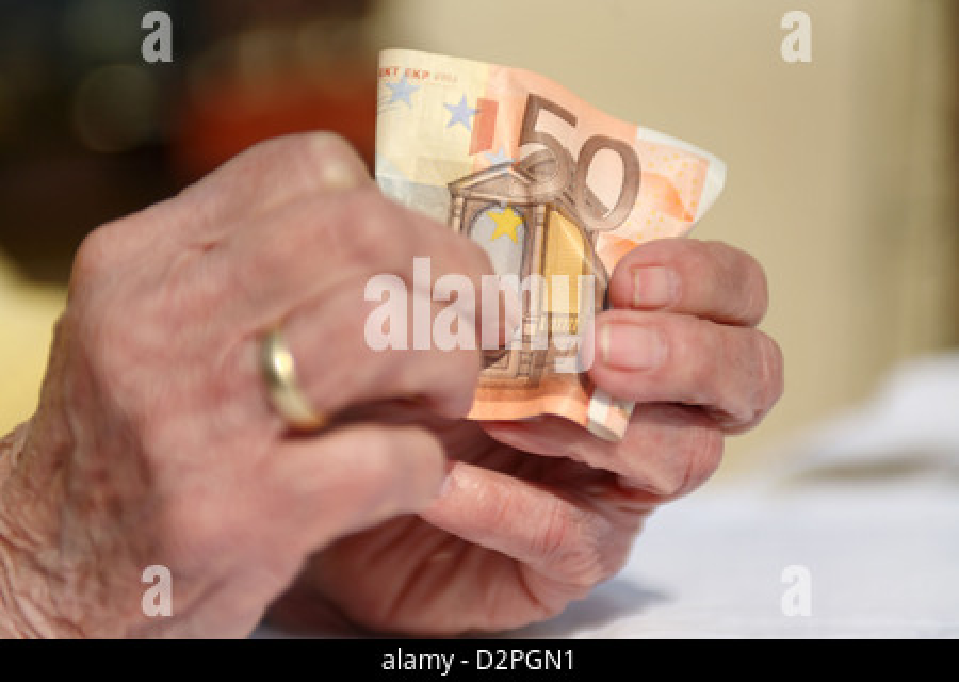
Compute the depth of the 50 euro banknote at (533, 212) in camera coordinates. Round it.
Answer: roughly 0.35 metres
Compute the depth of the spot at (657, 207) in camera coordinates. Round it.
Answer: roughly 0.37 metres
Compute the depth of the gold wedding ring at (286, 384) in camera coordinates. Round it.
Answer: roughly 0.27 metres
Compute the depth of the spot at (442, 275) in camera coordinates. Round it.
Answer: roughly 0.29 metres
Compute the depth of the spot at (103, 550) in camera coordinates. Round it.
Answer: roughly 0.30 metres
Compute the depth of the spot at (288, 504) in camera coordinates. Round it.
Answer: roughly 0.27 metres
